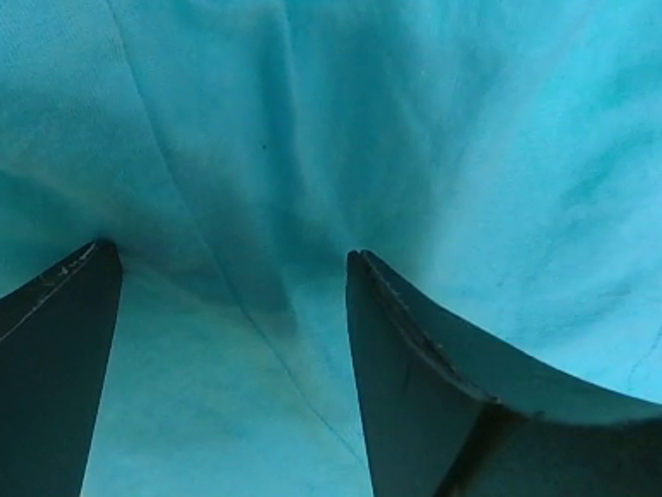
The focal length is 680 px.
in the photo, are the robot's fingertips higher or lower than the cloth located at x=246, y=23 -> Lower.
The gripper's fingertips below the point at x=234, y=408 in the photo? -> No.
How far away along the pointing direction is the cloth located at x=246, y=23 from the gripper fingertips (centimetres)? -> Approx. 3.1 centimetres.
